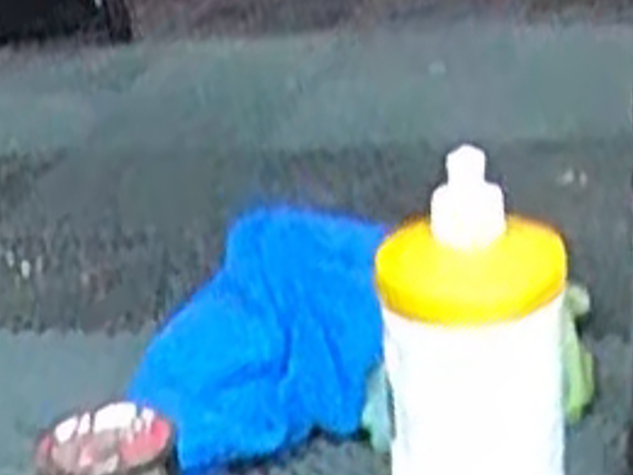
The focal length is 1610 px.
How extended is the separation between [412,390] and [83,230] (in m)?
0.693

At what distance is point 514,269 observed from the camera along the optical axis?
0.708 metres

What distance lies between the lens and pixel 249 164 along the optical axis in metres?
1.492

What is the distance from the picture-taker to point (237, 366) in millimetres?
999

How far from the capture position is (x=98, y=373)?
119.2cm

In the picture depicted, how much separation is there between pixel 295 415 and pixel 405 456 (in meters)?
0.233

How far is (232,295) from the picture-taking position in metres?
1.050

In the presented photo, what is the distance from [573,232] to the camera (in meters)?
1.386

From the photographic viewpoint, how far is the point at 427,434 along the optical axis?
0.738 metres

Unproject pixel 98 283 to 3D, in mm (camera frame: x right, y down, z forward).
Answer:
(-174, 37, 1280)

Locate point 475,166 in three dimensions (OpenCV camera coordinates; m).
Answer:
(0.069, -0.030, 0.712)

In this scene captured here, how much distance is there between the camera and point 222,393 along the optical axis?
98.7 centimetres

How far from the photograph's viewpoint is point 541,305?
2.327 feet

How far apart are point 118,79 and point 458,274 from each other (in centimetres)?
82.3

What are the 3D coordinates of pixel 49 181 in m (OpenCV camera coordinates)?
(-0.228, -0.048, 1.367)
